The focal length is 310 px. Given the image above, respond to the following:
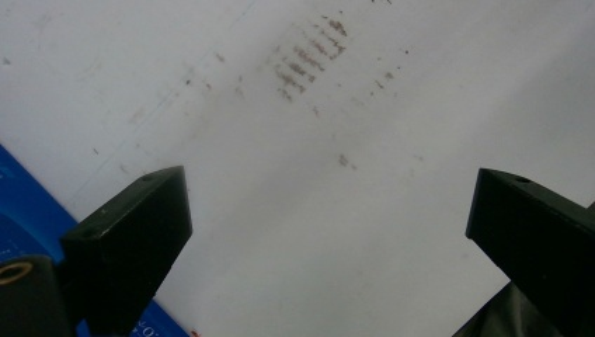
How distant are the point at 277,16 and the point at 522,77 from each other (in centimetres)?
19.8

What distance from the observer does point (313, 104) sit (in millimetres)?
240

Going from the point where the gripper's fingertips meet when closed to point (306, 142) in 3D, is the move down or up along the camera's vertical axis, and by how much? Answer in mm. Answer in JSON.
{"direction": "up", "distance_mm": 28}

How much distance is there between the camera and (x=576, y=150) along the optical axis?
0.777 feet

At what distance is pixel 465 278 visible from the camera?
243 mm

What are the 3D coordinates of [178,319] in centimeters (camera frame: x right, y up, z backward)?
(-9.8, -12.3, -24.8)

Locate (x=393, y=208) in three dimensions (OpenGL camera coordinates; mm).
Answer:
(76, -31, -242)

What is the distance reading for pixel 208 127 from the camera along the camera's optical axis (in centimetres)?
24.3

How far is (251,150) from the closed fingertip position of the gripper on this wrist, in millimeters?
139

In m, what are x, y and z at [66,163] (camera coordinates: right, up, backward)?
(-0.189, 0.004, -0.246)

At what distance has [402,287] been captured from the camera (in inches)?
9.61

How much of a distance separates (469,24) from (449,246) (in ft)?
0.572

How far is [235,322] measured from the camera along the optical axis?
9.75 inches

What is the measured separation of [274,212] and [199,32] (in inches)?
6.08

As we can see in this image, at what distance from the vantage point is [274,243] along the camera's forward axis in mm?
245

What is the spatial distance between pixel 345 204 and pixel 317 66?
0.111m

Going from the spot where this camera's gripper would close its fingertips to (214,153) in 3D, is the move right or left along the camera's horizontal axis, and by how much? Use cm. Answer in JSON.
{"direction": "left", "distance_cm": 7.7}

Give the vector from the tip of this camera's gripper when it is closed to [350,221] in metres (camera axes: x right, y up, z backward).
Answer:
(0.032, -0.034, -0.129)

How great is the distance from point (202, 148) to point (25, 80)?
155 millimetres

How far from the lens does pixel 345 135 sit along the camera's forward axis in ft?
0.789

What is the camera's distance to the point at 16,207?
21.3 cm

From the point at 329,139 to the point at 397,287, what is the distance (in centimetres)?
13.1
